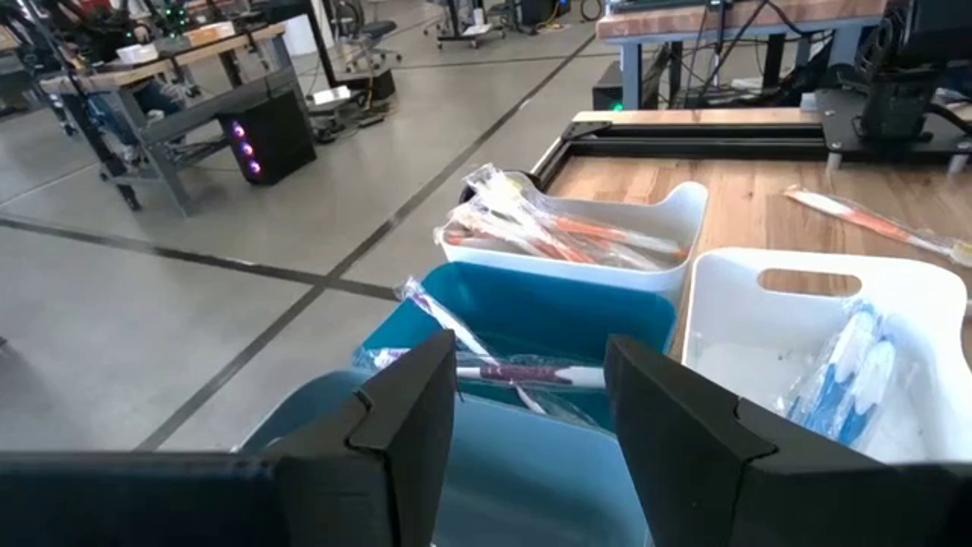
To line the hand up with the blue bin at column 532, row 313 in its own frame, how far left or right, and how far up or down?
right by 2.2 centimeters, down by 10.1 centimeters
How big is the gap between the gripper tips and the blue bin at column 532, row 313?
about 27.3 centimeters
